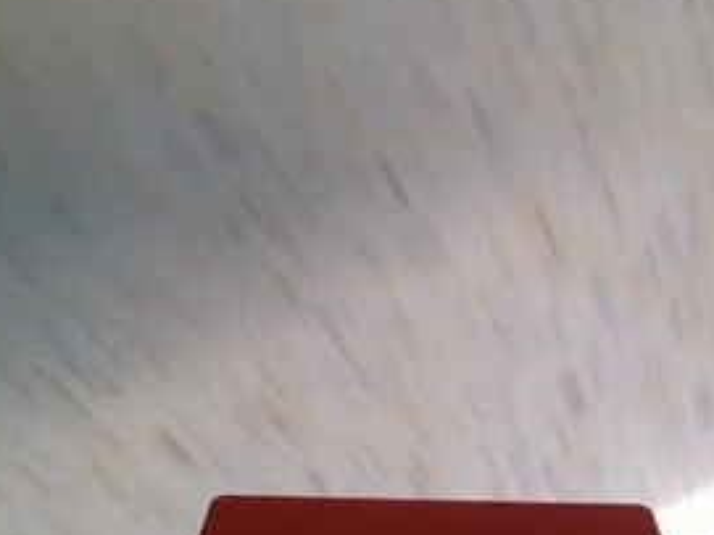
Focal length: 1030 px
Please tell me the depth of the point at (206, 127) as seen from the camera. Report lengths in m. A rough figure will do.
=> 0.17 m
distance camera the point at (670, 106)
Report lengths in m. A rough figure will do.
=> 0.17 m
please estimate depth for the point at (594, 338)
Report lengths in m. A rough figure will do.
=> 0.17 m
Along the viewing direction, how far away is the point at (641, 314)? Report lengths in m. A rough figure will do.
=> 0.17 m
